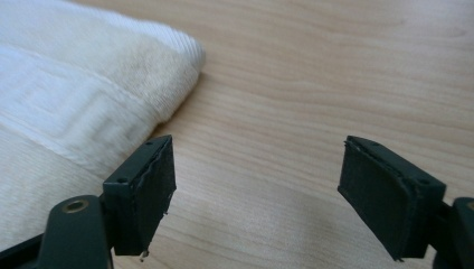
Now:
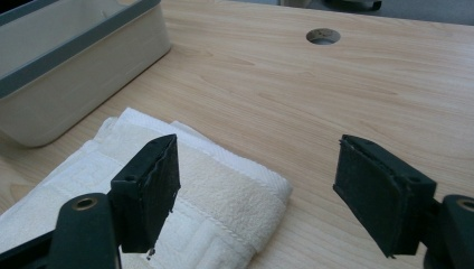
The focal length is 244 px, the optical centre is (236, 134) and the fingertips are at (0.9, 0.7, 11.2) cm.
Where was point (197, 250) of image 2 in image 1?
[74, 106]
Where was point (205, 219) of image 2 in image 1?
[87, 75]
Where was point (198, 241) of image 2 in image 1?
[76, 97]
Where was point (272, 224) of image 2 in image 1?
[177, 85]
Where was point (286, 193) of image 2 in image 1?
[196, 56]
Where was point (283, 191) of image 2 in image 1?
[191, 52]
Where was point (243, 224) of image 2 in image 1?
[137, 81]
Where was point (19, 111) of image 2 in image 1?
out of view
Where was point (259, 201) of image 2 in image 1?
[159, 58]
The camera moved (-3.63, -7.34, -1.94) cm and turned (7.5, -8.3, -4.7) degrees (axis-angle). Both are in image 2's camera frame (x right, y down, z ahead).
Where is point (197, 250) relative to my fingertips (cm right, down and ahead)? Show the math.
Same point in image 1: (74, 106)
Lens distortion: small
Without the rotation = (74, 106) rotated by (-7.5, 8.3, 4.7) degrees = (123, 128)
Shift in y = 128 - 250 = -122 px
Pixels from centre = 128 - 134 = -6 px
Depth = (focal length * move down - pixels from centre * move ahead) / shift = (244 * (-7.34) - (-6) * (-1.94)) / (-122) = (-1790.96 - 11.64) / (-122) = -1802.6 / (-122) = 14.8 cm
Right of the camera = (x - centre x) * depth / focal length = (197 - 236) * 14.8 / 244 = -2.4 cm
Down from the camera = (y - centre y) * depth / focal length = (250 - 134) * 14.8 / 244 = 7.0 cm
Offset = (right, down, depth) - fingertips = (-2.4, 7.0, 14.8) - (0.9, 0.7, 11.2) = (-3.3, 6.3, 3.6) cm
Would the fingertips close on that exact spot? no
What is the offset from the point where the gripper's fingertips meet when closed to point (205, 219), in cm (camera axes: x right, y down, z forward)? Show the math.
Same point in image 1: (87, 75)
Lens distortion: small
Without the rotation = (87, 75) rotated by (-7.5, 8.3, 4.7) degrees = (138, 101)
Shift in y = 101 - 219 = -118 px
Pixels from centre = 101 - 134 = -33 px
Depth = (focal length * move down - pixels from centre * move ahead) / shift = (244 * (-7.34) - (-33) * (-1.94)) / (-118) = (-1790.96 - 64.02) / (-118) = -1854.98 / (-118) = 15.7 cm
Right of the camera = (x - centre x) * depth / focal length = (205 - 236) * 15.7 / 244 = -2.0 cm
Down from the camera = (y - centre y) * depth / focal length = (219 - 134) * 15.7 / 244 = 5.5 cm
Offset = (right, down, depth) - fingertips = (-2.0, 5.5, 15.7) - (0.9, 0.7, 11.2) = (-2.9, 4.8, 4.5) cm
Would the fingertips close on that exact spot? no
